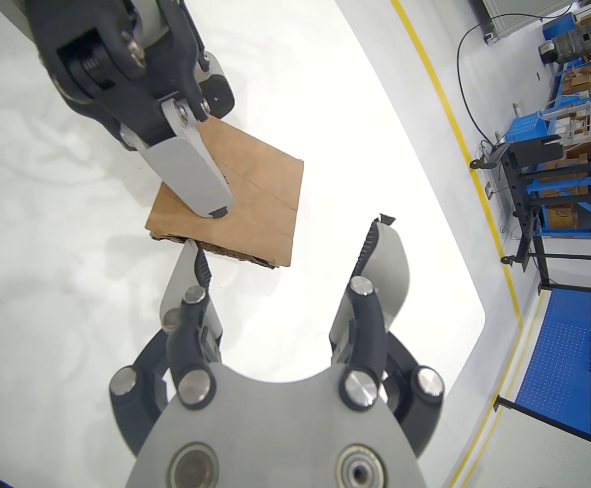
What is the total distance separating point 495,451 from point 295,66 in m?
3.680

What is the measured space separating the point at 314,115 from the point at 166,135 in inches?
8.58

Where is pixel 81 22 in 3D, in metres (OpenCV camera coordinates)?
(-0.052, -0.057, 0.052)

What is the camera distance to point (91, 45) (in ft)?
0.182

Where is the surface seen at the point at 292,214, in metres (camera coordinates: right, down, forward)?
(0.007, -0.015, 0.141)

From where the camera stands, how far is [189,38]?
7.3 cm

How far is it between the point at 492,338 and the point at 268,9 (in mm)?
2822

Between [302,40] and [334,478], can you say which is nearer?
[334,478]

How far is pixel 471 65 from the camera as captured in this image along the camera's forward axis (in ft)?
5.330

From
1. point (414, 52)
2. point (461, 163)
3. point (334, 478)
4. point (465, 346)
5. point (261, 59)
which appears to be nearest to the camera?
point (334, 478)

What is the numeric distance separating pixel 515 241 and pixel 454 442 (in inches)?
76.84

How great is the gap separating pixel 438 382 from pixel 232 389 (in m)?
0.065

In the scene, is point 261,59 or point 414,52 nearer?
point 261,59

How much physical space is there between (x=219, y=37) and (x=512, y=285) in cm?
309.5

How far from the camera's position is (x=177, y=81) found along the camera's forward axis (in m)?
0.078

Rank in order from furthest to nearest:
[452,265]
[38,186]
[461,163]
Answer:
[461,163] → [452,265] → [38,186]

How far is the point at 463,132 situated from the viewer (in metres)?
1.556

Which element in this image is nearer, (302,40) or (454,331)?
(302,40)

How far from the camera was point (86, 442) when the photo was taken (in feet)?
0.587

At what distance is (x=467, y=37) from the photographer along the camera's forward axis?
1610 millimetres

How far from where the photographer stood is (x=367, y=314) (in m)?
0.077

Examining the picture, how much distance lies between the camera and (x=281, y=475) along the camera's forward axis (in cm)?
4.4

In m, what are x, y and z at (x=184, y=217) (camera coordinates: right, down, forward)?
(-0.053, -0.011, 0.121)
